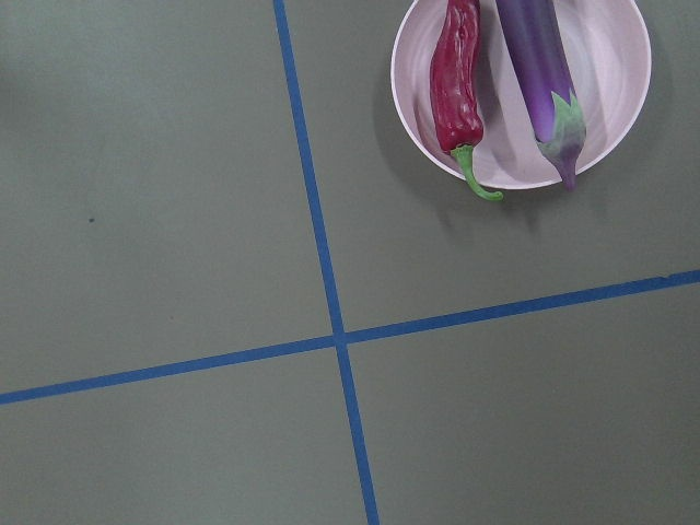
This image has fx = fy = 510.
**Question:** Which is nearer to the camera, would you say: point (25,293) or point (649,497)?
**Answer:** Point (649,497).

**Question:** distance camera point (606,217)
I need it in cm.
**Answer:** That's 41.3 cm.

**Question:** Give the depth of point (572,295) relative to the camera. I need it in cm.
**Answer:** About 41.5 cm.

